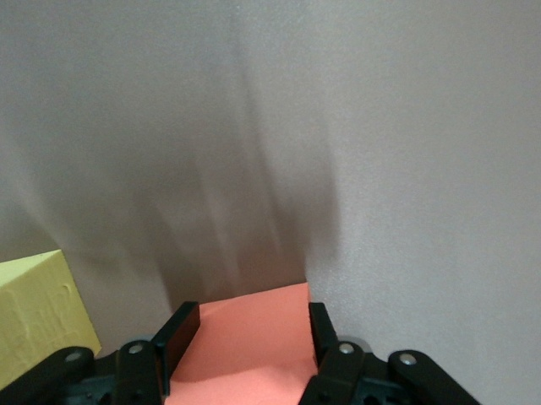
Is the point at (199, 177) at less than 0.3 meters from the camera? Reply YES or NO.

YES.

At what distance from the camera does the orange block at (246, 346) appear? Measure in meters. Leave out the unit.

0.135

How far away from the viewer does the point at (439, 71) sit? Measure in meters. Leave out the unit.

0.146

